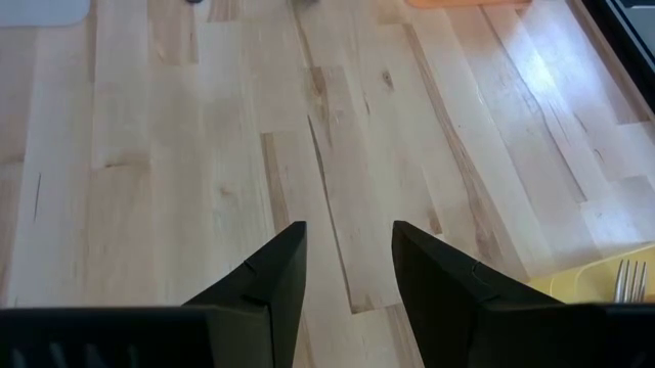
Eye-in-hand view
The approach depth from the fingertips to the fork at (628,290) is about 4.8 in.
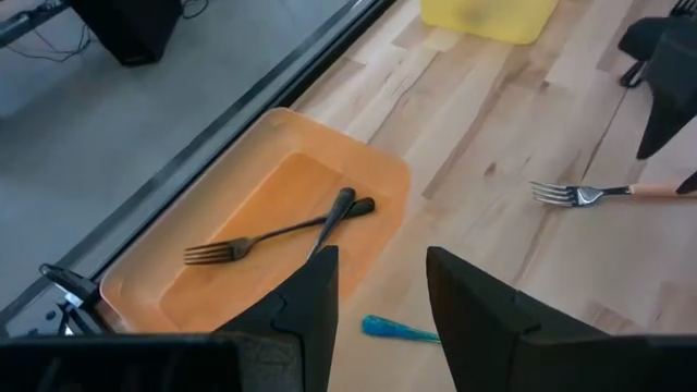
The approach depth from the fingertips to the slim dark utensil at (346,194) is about 10.8 in.
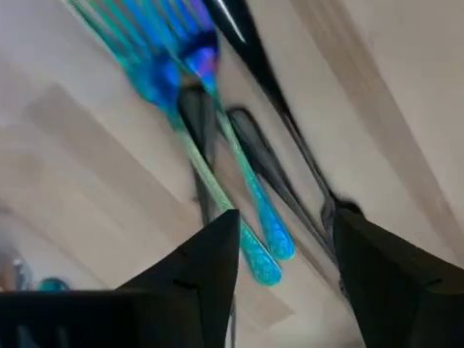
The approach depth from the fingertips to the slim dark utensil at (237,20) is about 2.5 in.
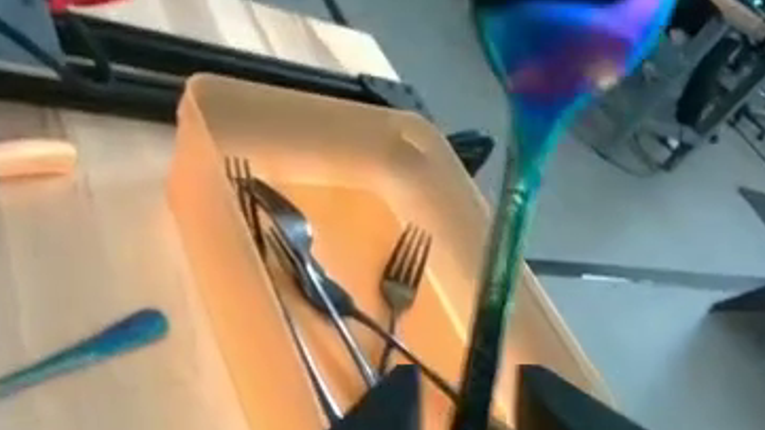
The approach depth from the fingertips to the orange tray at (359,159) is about 16.0 in.
